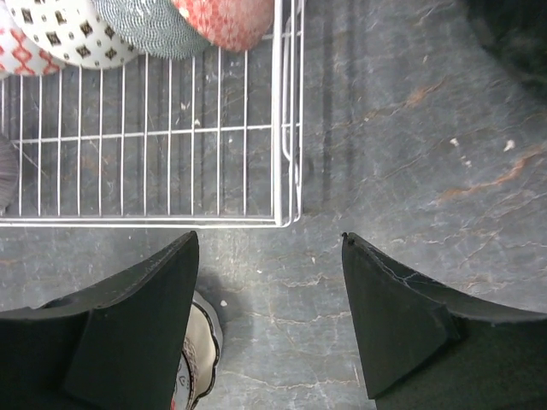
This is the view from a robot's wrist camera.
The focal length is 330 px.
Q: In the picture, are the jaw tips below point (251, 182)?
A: yes
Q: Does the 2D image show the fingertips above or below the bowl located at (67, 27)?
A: below
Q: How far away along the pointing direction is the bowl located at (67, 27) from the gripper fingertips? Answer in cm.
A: 20.5
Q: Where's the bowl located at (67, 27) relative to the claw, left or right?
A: left
